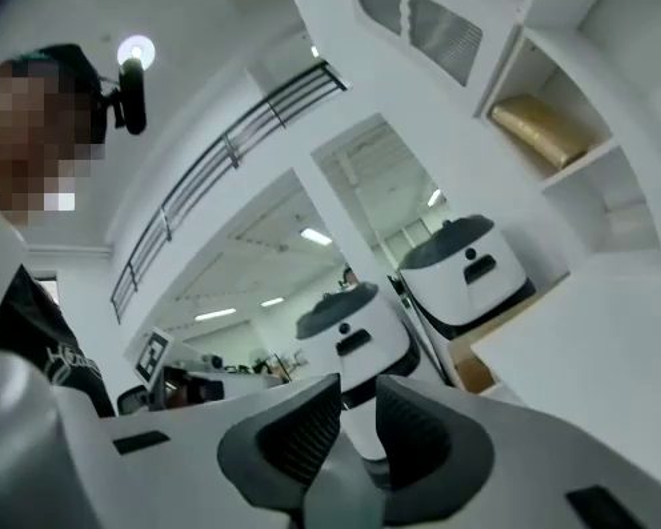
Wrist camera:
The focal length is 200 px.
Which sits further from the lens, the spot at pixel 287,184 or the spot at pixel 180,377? the spot at pixel 287,184
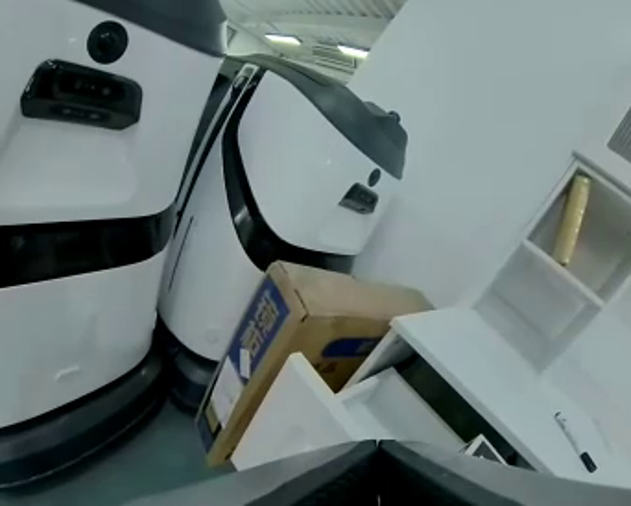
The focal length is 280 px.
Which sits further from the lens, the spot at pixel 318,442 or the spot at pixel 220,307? the spot at pixel 220,307
